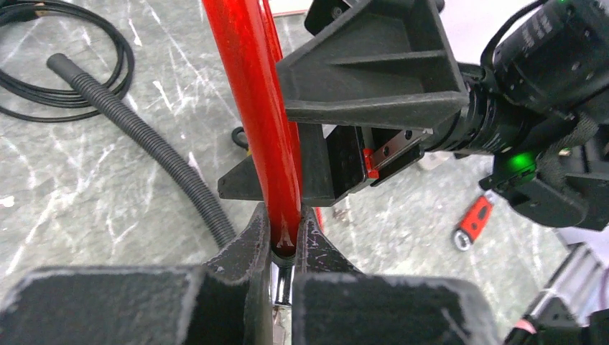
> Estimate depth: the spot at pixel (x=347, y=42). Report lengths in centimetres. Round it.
13 centimetres
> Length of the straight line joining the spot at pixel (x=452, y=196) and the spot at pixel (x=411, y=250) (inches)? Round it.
6 inches
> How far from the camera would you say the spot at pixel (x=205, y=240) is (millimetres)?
353 millimetres
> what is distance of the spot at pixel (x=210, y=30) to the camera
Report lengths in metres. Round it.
0.49 metres
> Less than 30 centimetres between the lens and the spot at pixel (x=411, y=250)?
No
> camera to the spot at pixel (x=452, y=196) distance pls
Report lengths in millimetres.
547 millimetres
